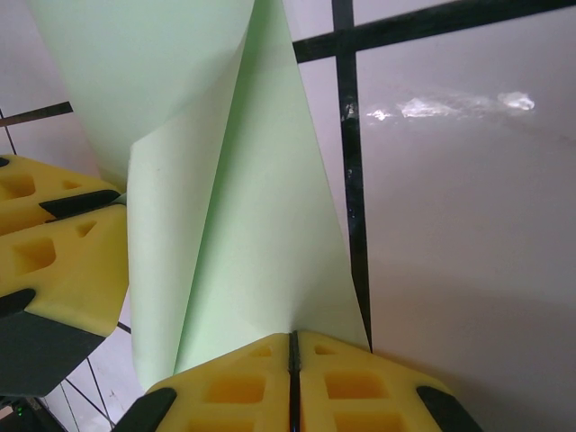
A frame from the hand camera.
Prompt: Can you measure pixel column 278, row 129 to pixel column 440, row 136 (centimetres)?
Response: 3.3

Prompt: What is the direct line distance between pixel column 293, row 135 and pixel column 49, row 256 (centimetres)?
Response: 8.1

Prompt: Could you estimate how far pixel column 319, row 194 is from the camera (centimetres)?
Response: 7.4

Prompt: Which sits closer to the camera, pixel column 313, row 245 or pixel column 49, row 256, in this frame?
Response: pixel column 313, row 245

Prompt: Not the pixel distance, the real one: how far is pixel column 313, row 245 from pixel column 110, row 229 (centimetres)?
Response: 6.6

